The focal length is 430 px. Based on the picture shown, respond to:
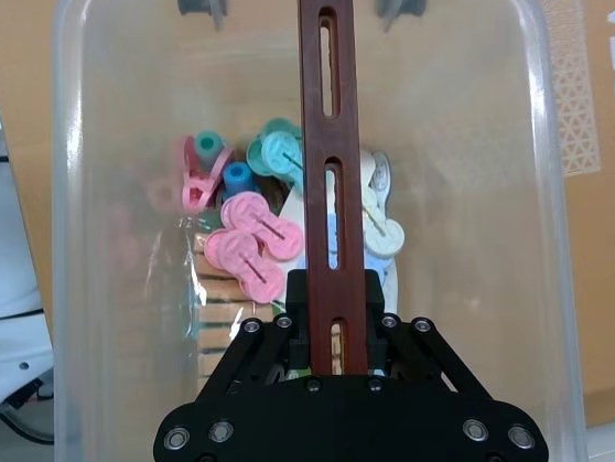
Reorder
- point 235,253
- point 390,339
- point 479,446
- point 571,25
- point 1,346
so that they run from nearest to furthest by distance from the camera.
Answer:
1. point 479,446
2. point 390,339
3. point 235,253
4. point 571,25
5. point 1,346

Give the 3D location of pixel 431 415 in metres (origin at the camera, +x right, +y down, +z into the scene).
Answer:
(0.033, 0.048, 0.113)

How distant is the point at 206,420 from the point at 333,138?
0.10 m

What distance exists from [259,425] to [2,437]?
0.93 meters

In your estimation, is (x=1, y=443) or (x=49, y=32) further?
(x=1, y=443)

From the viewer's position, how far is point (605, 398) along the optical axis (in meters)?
0.38

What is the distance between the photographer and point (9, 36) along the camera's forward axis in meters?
0.31

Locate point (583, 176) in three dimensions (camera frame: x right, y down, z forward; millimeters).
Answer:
(232, -45, 363)

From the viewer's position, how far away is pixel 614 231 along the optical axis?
0.37 m

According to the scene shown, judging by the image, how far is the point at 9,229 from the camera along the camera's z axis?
44.1cm

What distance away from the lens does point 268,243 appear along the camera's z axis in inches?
10.97

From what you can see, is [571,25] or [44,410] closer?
[571,25]

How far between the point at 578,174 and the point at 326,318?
1.040 feet

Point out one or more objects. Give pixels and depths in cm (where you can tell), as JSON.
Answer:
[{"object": "handle", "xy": [333, 105]}, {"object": "clips", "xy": [251, 238], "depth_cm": 27.9}, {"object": "basket", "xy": [73, 249]}]

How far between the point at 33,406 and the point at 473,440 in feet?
3.04

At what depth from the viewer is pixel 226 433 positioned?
109mm

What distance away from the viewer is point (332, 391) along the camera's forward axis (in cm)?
12.0

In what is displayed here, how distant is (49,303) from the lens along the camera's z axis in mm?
320
